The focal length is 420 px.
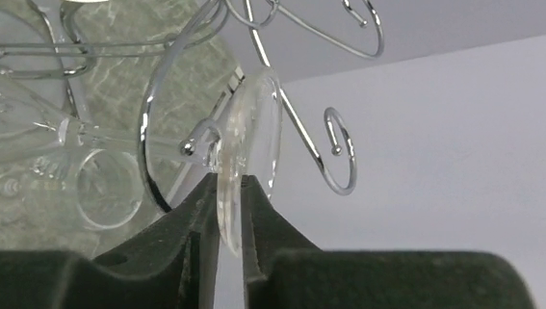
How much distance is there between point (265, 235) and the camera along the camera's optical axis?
0.299 ft

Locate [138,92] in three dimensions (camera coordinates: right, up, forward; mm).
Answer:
(-175, 80, 527)

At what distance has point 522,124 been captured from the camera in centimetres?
42.6

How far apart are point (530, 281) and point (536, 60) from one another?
0.852 feet

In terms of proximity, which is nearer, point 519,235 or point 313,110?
point 519,235

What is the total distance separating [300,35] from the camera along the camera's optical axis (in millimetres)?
610

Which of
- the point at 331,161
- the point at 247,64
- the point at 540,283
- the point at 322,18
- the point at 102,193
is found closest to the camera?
the point at 540,283

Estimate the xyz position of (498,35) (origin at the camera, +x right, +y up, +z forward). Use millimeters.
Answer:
(269, 143, 508)

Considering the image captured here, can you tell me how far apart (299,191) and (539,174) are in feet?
0.793

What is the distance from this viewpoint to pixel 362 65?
61.0 centimetres

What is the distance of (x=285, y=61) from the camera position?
2.162ft

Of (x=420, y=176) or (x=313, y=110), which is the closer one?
(x=420, y=176)

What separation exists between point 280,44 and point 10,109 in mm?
387

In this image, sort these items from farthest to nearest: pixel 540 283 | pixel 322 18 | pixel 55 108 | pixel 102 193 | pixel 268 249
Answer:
pixel 322 18, pixel 102 193, pixel 55 108, pixel 540 283, pixel 268 249

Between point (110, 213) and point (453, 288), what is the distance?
0.501 meters

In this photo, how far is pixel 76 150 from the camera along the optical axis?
0.450 metres

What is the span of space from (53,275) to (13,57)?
0.438 m

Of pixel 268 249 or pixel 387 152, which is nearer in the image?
pixel 268 249

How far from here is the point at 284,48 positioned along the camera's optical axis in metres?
0.639

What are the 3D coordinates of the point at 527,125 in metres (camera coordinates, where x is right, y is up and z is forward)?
(0.248, 0.029, 0.423)

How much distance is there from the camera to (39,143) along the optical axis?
0.414 meters

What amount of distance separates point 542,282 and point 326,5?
0.397 m

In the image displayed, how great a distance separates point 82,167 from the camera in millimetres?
455
